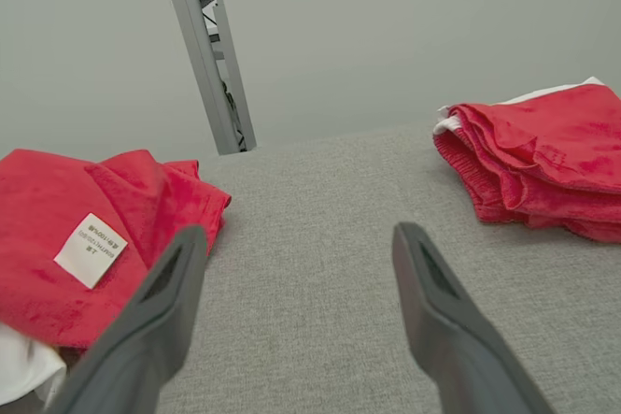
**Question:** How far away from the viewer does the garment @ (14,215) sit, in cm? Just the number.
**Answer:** 25.2

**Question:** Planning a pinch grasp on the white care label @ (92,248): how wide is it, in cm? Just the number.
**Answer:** 2.6

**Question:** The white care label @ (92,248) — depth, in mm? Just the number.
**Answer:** 240

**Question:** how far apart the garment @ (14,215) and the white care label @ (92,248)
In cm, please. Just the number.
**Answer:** 5.2

